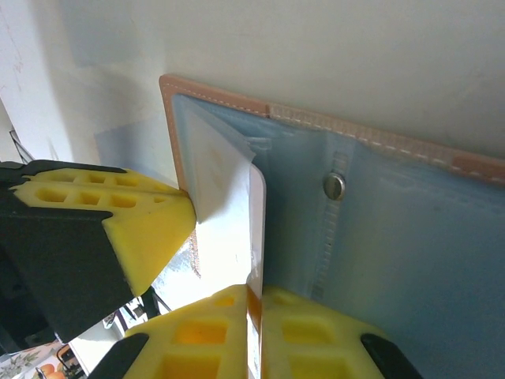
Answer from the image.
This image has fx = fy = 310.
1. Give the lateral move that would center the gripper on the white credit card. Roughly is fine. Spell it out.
left ten millimetres
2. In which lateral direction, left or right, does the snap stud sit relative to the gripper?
right
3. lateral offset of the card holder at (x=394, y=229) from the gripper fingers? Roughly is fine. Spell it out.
right thirty-two millimetres
